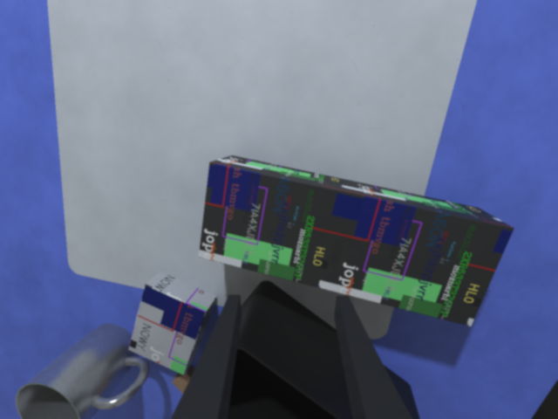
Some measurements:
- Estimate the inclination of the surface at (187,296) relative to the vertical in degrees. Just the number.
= 0
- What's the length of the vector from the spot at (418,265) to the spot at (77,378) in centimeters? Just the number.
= 34.8
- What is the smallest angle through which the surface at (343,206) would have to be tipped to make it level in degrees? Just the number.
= 0
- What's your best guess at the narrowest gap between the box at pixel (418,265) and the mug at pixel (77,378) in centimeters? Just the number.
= 17.5
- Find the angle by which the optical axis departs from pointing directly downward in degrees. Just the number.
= 18
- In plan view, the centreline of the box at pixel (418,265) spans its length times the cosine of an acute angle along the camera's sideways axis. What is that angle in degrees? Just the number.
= 11
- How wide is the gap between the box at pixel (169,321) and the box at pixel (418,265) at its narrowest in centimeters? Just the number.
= 7.4
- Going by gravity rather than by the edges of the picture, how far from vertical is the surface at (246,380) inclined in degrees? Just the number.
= 0
